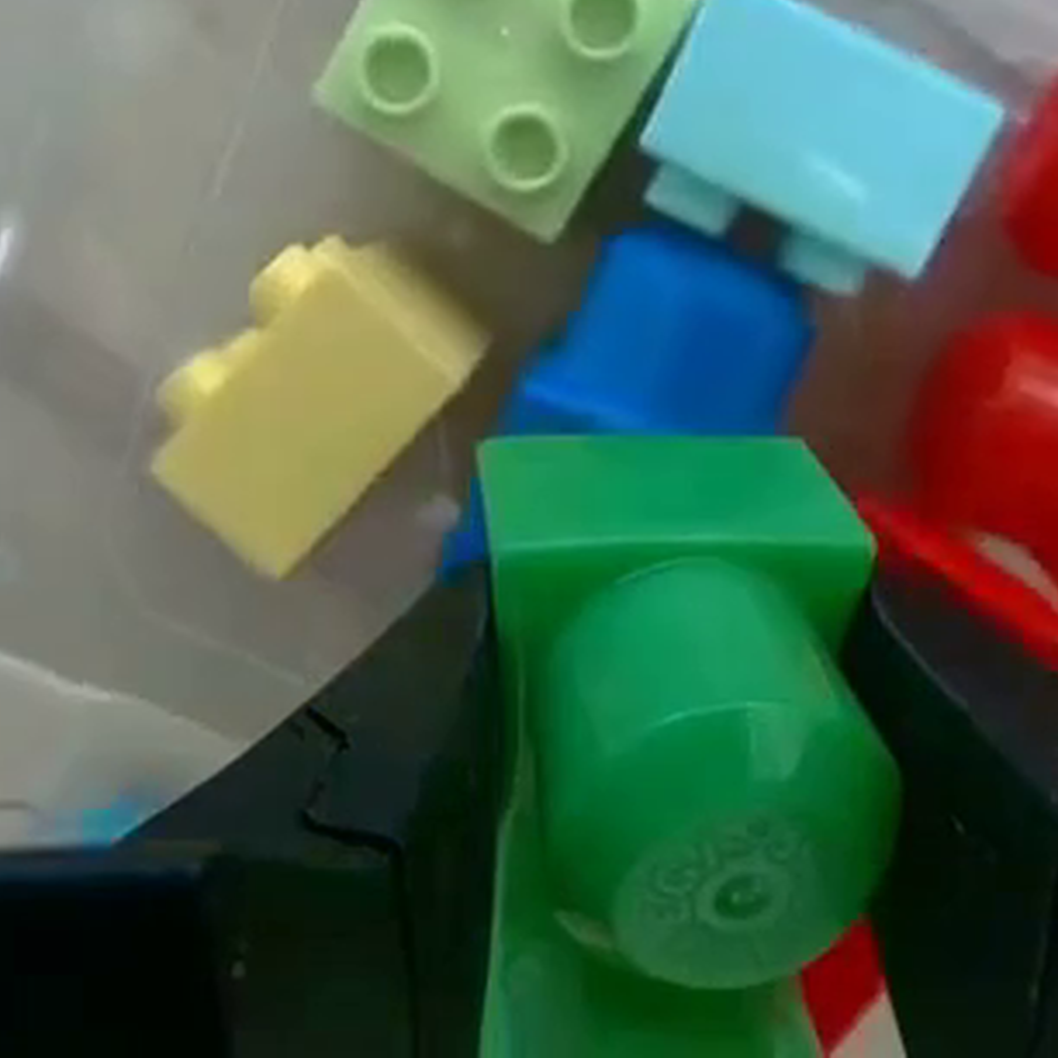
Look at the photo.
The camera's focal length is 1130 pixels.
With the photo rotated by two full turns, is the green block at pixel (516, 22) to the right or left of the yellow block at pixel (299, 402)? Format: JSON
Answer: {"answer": "right"}
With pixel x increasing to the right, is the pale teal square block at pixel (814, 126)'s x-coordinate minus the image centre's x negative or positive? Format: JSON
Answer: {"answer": "positive"}
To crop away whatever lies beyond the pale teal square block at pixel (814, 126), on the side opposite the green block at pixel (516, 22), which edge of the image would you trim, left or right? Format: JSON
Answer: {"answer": "right"}
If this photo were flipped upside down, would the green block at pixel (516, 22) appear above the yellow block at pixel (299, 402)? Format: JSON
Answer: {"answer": "no"}
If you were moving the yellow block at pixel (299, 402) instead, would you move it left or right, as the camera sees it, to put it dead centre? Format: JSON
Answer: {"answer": "right"}
